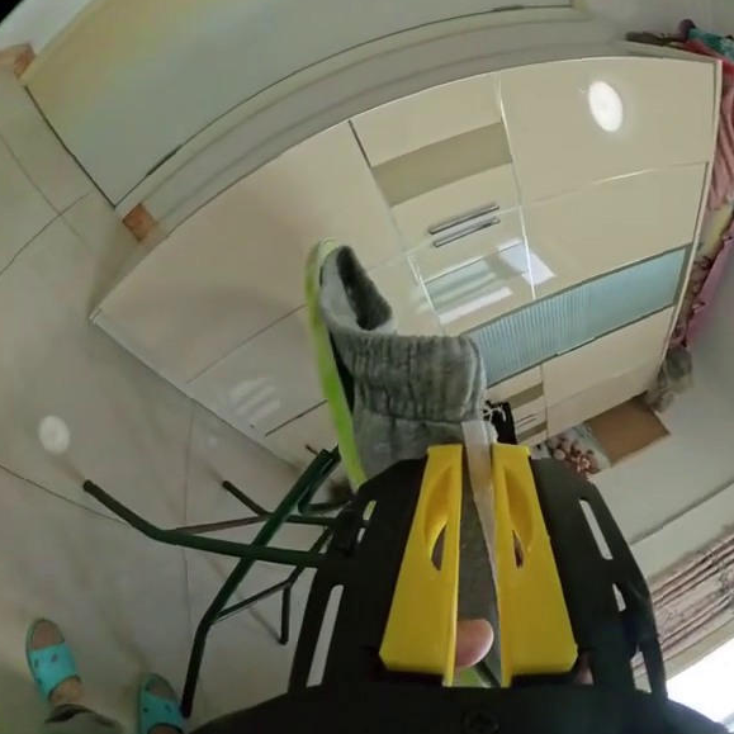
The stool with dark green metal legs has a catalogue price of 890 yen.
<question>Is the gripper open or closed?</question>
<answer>The gripper is closed on a soft gray item with a lime green edge.</answer>
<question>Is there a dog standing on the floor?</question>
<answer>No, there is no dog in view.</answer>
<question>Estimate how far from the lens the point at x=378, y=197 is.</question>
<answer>Approximately 44.0 inches</answer>
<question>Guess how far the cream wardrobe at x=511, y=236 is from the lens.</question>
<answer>Approximately 51.8 inches</answer>
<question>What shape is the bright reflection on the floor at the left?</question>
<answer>The bright reflection is round.</answer>
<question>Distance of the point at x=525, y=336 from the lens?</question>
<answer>Approximately 69.4 inches</answer>
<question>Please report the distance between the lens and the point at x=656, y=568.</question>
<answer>Approximately 69.5 inches</answer>
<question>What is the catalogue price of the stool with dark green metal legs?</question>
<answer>Its catalogue price is 890 yen.</answer>
